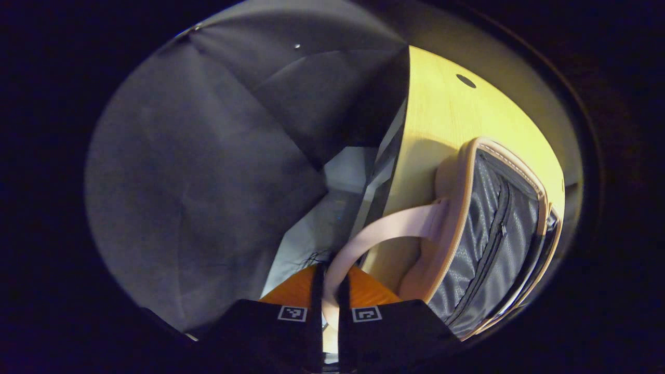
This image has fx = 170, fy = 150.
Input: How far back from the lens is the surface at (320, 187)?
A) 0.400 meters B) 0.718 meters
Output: B) 0.718 meters
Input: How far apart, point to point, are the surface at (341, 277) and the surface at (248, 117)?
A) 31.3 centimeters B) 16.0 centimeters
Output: A) 31.3 centimeters
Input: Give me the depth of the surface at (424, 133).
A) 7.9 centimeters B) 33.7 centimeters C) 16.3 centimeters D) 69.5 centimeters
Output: C) 16.3 centimeters
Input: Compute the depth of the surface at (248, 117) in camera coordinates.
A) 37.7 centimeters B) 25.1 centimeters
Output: B) 25.1 centimeters
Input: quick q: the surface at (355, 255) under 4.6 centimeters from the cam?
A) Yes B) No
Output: B) No
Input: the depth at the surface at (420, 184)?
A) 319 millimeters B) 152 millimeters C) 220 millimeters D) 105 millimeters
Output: B) 152 millimeters
